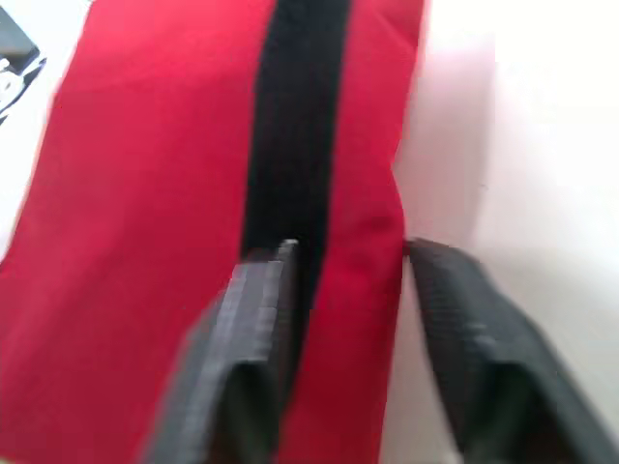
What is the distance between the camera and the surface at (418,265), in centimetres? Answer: Somewhere near 8.2 cm.
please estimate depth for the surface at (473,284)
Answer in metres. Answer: 0.069 m or so.
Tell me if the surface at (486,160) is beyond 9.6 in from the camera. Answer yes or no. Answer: no
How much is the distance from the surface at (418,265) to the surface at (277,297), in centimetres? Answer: Looks like 3.4 cm.
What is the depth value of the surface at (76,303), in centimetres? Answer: It's roughly 11.5 cm from the lens.
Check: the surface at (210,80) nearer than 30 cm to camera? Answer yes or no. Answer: yes
